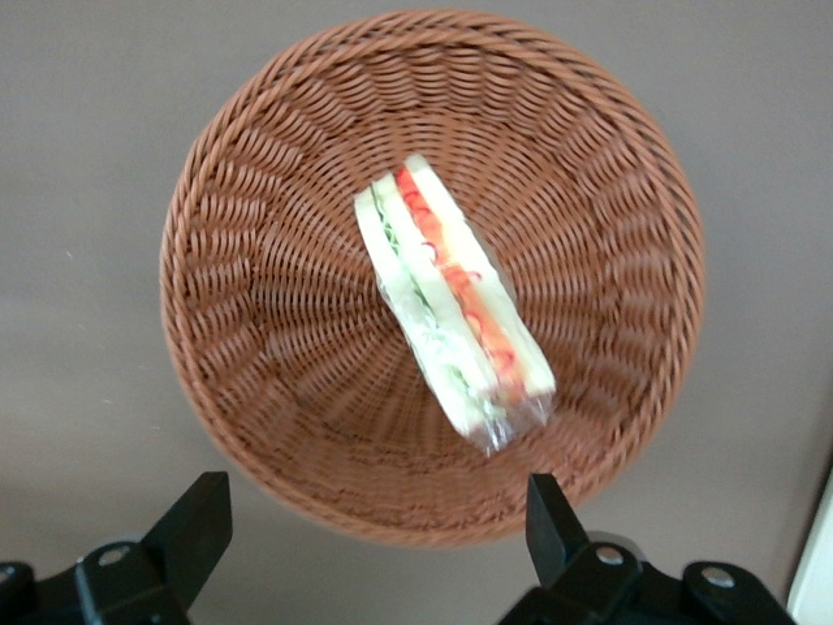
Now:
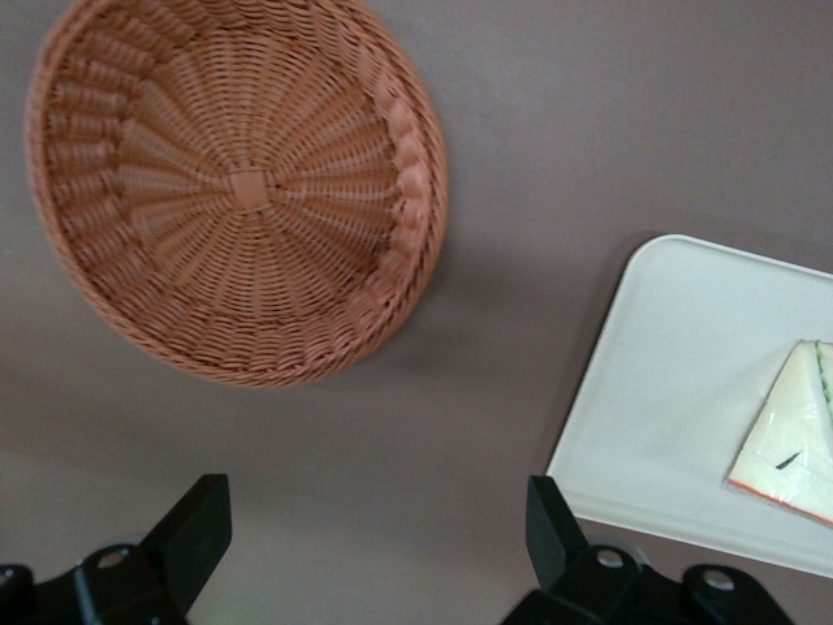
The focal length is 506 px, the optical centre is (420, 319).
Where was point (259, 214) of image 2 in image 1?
hidden
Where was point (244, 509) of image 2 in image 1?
out of view
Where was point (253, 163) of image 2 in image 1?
hidden
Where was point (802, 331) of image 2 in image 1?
out of view
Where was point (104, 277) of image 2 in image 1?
[249, 427]
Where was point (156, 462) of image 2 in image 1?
out of view
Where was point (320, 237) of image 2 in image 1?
hidden
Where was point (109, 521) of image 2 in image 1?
out of view
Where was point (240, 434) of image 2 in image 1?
[399, 592]
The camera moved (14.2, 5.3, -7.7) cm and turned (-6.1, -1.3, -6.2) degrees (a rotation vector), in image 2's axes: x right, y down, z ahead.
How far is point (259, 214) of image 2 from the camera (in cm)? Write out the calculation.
Match in image 1: hidden, so can't triangulate
Depth by eye ~ 39.7 cm
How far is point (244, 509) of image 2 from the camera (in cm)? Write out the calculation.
Match in image 1: out of view, so can't triangulate
Depth by eye ~ 49.7 cm
